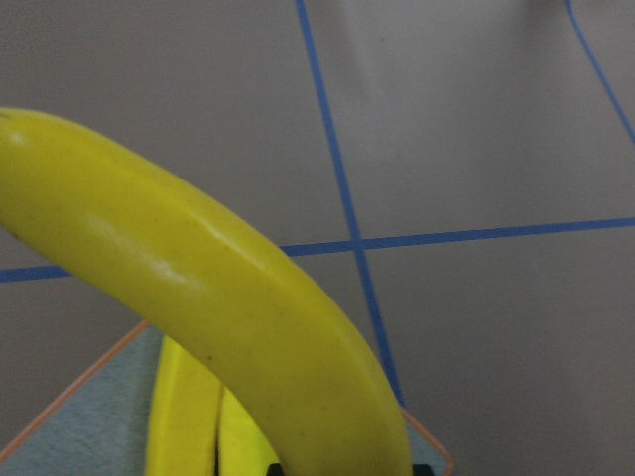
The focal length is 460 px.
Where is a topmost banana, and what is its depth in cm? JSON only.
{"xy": [111, 217], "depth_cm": 9.6}
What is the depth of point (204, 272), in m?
0.098
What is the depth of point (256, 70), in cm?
45.2
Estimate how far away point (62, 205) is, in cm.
9.5
